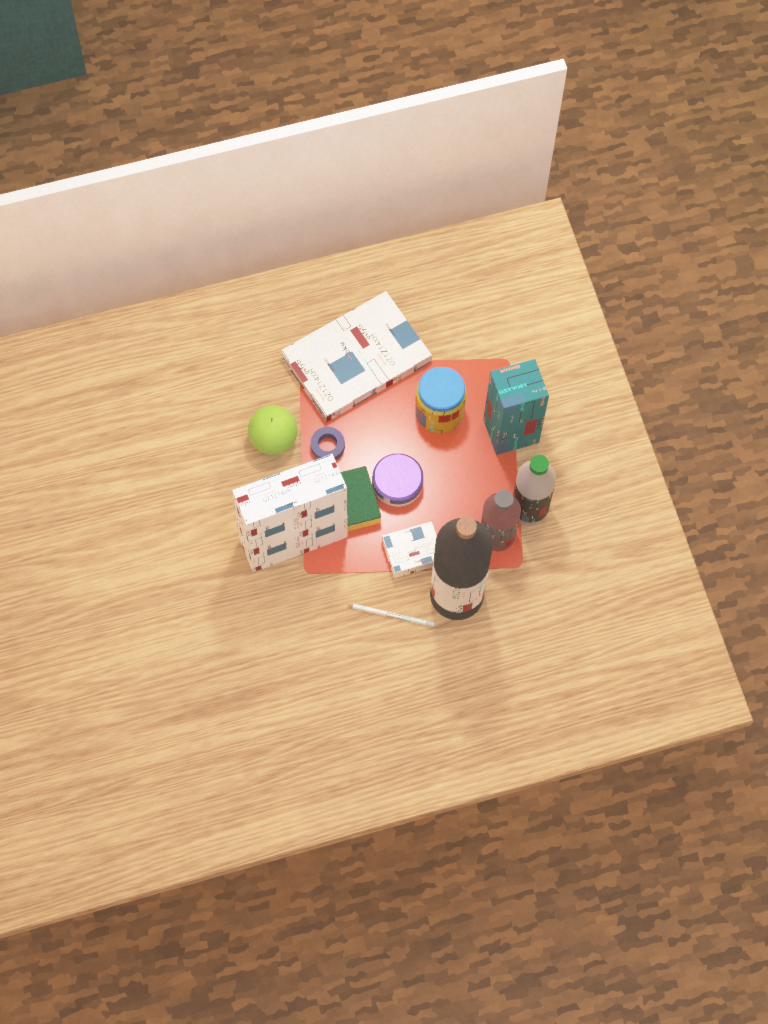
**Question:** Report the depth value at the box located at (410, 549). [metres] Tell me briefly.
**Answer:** I'd estimate 3.29 metres.

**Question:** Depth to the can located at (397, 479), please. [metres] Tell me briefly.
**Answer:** 3.33 metres, roughly.

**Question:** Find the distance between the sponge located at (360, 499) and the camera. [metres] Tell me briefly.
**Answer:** It's roughly 3.32 metres from the lens.

